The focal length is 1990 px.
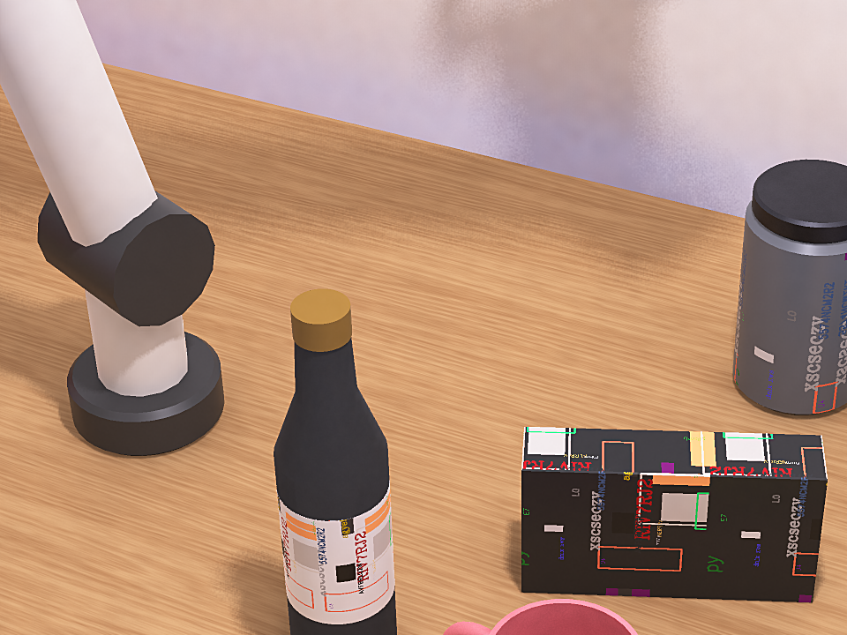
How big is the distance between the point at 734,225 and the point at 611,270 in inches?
4.23

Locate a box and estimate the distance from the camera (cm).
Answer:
(671, 513), 110.0 cm

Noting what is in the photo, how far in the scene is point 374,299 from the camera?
138.3cm

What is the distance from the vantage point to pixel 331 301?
0.988m

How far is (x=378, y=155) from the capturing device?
5.042ft

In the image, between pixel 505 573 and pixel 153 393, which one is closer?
pixel 505 573

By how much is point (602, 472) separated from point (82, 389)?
357mm

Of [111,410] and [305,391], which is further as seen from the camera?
[111,410]

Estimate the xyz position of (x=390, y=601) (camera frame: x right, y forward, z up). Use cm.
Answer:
(-1.8, 108.9, -15.6)

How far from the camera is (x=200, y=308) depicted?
1.381 metres

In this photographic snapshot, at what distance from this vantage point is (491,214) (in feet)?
4.808

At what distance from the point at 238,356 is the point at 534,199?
27.8cm

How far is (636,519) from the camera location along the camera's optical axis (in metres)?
1.105

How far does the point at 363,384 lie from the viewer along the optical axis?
4.288ft

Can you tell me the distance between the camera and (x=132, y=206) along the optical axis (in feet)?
3.818

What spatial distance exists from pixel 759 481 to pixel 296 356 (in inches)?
10.65

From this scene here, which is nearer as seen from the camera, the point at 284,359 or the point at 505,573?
the point at 505,573

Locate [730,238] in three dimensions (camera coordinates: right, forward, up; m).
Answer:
(0.221, 1.432, 0.057)
